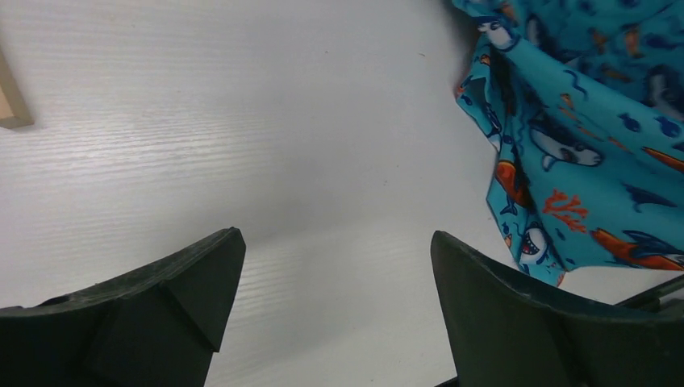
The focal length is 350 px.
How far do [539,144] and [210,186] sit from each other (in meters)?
0.283

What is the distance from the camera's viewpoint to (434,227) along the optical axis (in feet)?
1.038

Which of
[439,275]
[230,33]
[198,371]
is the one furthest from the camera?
[230,33]

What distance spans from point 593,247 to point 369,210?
8.00 inches

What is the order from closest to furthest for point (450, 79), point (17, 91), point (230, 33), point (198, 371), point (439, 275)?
1. point (198, 371)
2. point (439, 275)
3. point (17, 91)
4. point (230, 33)
5. point (450, 79)

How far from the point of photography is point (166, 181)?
0.731ft

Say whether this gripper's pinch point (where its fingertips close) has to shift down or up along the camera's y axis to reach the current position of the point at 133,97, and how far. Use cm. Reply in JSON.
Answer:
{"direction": "up", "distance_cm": 7.8}

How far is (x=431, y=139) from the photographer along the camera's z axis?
0.313m

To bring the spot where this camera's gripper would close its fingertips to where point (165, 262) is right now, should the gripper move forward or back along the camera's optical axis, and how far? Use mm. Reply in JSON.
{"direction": "back", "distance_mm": 48}

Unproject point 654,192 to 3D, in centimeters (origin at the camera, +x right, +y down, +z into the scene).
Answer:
(22.3, -0.4, 25.1)

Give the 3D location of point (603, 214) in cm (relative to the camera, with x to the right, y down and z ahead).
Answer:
(21.2, 1.4, 28.6)

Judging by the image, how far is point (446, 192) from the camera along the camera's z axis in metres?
0.321

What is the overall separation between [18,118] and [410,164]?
0.842 feet

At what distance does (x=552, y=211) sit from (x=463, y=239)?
0.282 feet

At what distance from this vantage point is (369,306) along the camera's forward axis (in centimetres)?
28.9

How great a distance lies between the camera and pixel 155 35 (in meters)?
0.218

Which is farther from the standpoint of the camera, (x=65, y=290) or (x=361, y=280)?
(x=361, y=280)

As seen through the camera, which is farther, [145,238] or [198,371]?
[145,238]

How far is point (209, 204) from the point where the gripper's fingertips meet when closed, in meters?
0.122

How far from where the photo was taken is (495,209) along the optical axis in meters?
0.343

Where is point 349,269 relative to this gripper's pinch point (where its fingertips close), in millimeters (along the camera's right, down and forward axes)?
(7, 41, 131)

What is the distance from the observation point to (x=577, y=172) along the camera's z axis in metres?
0.294

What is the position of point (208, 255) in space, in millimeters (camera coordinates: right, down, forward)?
(-45, 19, 115)

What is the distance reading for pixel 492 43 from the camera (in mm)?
302

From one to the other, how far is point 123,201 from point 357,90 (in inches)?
7.20

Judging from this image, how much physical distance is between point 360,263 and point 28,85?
23.8 cm

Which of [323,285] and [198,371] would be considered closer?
[198,371]
